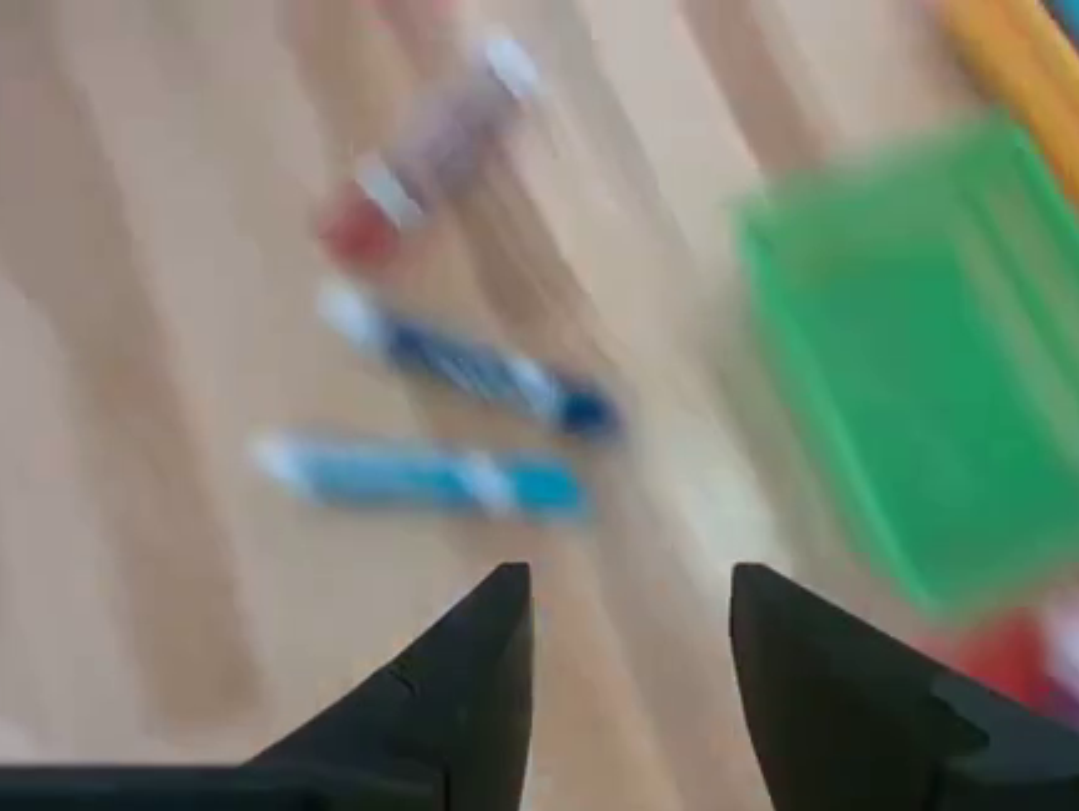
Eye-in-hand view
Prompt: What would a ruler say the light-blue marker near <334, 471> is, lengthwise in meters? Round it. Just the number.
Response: 0.12

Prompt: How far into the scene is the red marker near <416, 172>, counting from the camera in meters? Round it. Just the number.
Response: 0.34

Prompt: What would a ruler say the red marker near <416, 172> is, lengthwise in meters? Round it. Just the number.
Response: 0.12

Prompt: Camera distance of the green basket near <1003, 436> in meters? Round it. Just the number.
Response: 0.31

